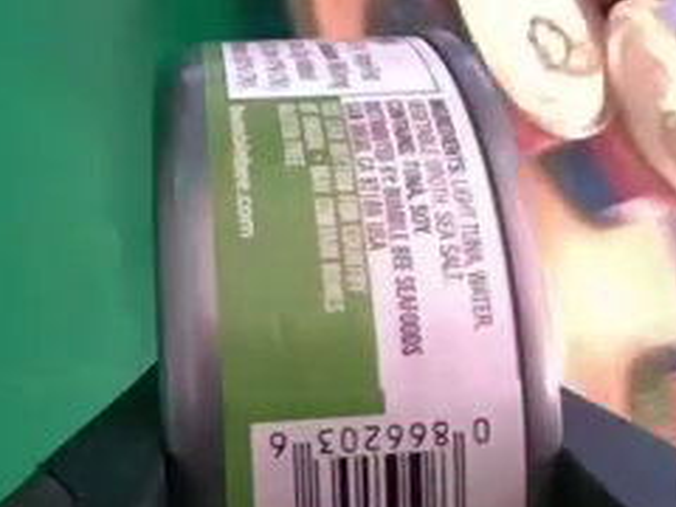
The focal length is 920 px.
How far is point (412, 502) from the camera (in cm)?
7.6
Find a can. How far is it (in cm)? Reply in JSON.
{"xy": [356, 359], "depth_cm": 7.6}
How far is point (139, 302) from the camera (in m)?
0.27
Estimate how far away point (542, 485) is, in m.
0.08
